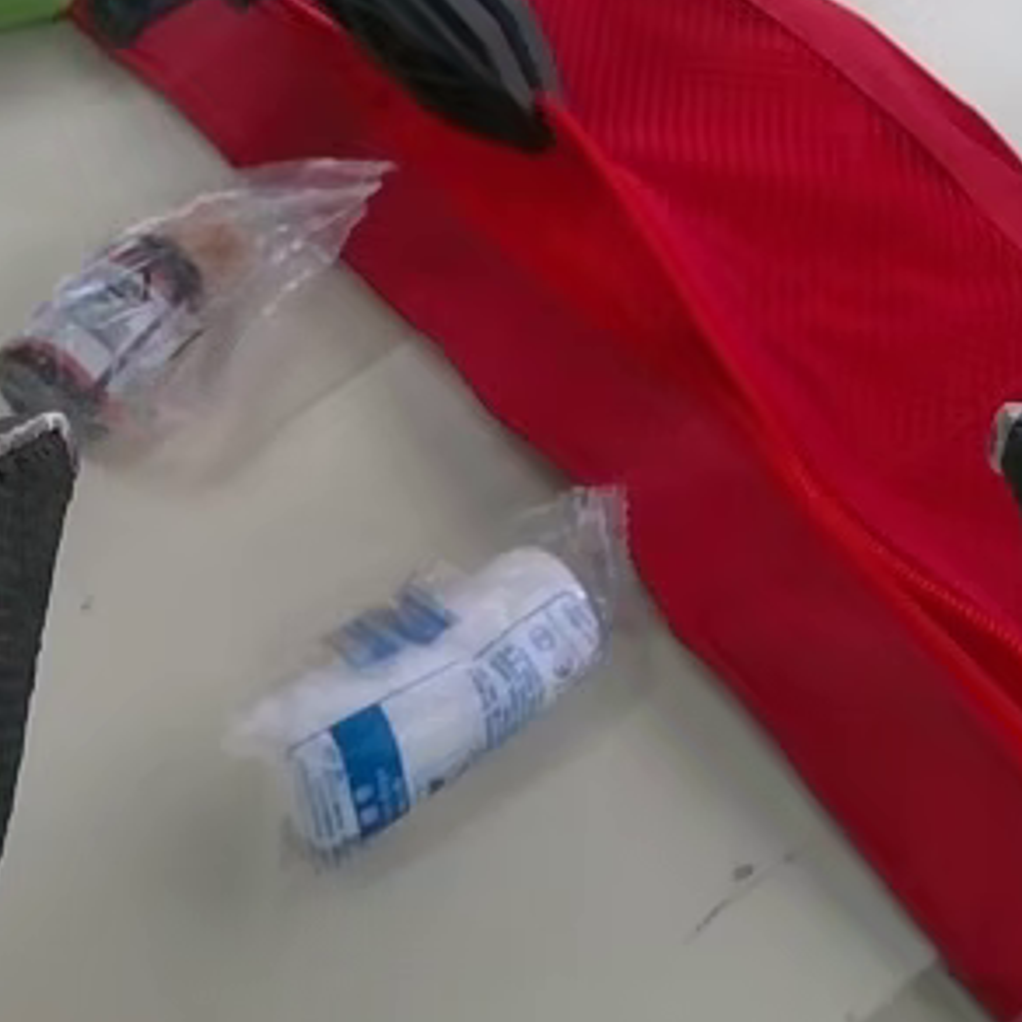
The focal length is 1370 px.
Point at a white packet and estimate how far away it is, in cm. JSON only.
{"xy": [127, 348], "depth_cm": 30.1}
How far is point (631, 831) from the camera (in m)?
0.25
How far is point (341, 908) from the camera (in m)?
0.24
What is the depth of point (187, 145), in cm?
35.0
